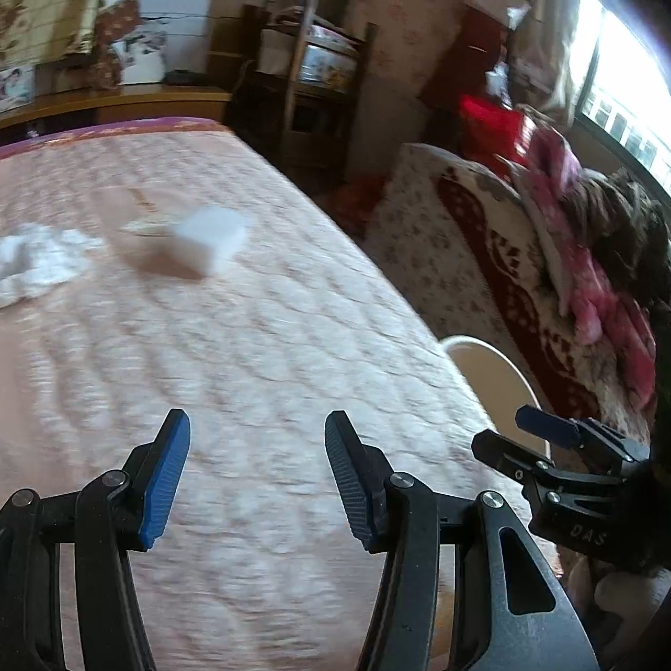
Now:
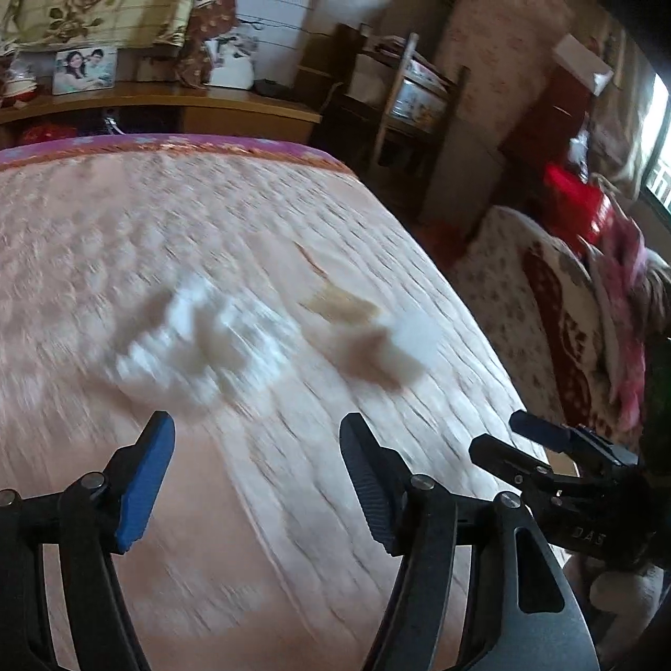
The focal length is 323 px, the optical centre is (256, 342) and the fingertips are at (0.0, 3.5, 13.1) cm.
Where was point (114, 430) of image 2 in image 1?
out of view
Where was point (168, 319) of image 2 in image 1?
out of view
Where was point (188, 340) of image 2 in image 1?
[11, 263]
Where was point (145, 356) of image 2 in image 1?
out of view
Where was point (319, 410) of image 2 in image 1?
[107, 301]
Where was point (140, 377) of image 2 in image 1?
out of view
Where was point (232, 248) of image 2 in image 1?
[76, 202]
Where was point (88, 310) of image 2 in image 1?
out of view
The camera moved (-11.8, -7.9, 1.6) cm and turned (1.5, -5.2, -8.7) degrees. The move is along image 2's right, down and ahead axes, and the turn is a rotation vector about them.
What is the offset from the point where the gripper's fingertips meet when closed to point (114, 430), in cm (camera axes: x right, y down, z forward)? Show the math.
Same point in image 1: out of view, so can't triangulate
Depth ≈ 16.0 cm
Right of the camera ≈ -7.8 cm
Down from the camera ≈ 4.8 cm
Offset = (right, down, depth) − fingertips = (-7.8, 4.8, 16.0) − (0.0, 3.5, 13.1) = (-7.8, 1.3, 2.9) cm
Would closing now pinch that exact spot? no
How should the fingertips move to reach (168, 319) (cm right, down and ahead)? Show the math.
Same point in image 1: out of view, so can't triangulate
Depth ≈ 18.8 cm
Right of the camera ≈ -5.3 cm
Down from the camera ≈ -1.3 cm
Offset = (right, down, depth) − fingertips = (-5.3, -1.3, 18.8) − (0.0, 3.5, 13.1) = (-5.3, -4.8, 5.7) cm
Would closing now pinch that exact spot? no
